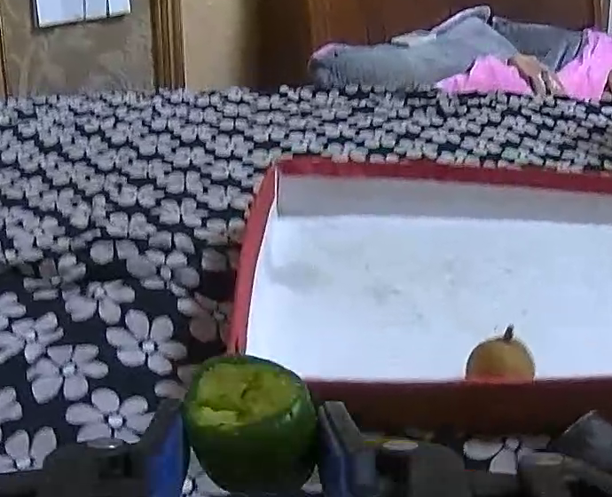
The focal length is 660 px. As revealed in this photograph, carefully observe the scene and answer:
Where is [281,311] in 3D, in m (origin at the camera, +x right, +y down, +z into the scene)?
(-0.011, 0.029, 0.311)

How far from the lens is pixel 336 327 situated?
304mm

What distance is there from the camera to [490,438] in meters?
0.234

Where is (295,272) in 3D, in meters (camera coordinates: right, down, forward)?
(-0.005, 0.012, 0.342)

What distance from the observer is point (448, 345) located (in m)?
0.294

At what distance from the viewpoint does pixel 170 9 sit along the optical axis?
1075mm

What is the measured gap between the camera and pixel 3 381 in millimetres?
260

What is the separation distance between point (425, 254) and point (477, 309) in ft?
0.184

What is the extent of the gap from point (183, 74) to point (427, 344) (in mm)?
958

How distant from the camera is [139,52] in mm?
1068

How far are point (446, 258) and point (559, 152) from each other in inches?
10.29

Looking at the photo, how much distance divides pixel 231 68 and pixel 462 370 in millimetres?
1095

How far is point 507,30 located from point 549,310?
160.8 cm

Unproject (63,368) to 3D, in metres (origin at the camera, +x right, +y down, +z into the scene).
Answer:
(-0.103, 0.052, 0.266)

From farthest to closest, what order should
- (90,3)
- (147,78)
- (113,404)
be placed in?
(147,78), (90,3), (113,404)

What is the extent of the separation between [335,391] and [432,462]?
0.417 feet

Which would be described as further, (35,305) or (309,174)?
(309,174)

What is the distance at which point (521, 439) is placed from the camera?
235 mm

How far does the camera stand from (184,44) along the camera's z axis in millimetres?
1164

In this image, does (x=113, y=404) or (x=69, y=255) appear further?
(x=69, y=255)

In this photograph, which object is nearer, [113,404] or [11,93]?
[113,404]

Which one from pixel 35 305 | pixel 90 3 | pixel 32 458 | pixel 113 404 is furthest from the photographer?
pixel 90 3

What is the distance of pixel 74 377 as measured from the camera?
0.858 feet
